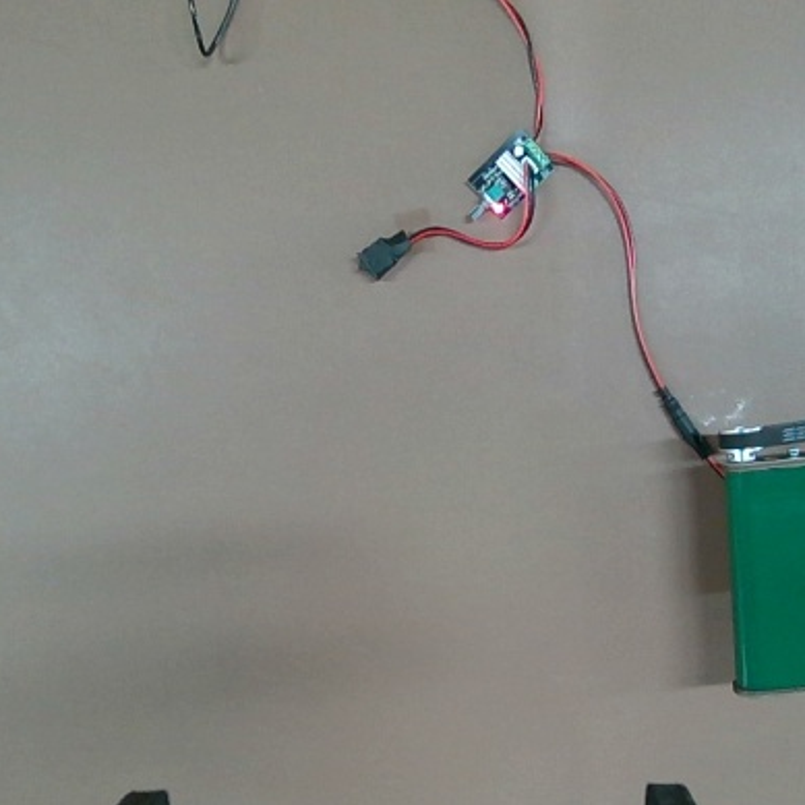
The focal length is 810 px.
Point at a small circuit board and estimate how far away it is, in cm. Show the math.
Pixel: (520, 162)
Opposite edges: (470, 215), (539, 146)
Span in the image = √((539 − 470)² + (215 − 146)²) = 98 px
Real span ≈ 6.4 cm
Depth = focal length × real span ÷ span in the image = 810 × 6.4 ÷ 98 = 52.9 cm
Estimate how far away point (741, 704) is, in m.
0.610
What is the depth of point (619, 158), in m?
0.547
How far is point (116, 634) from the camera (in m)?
0.611
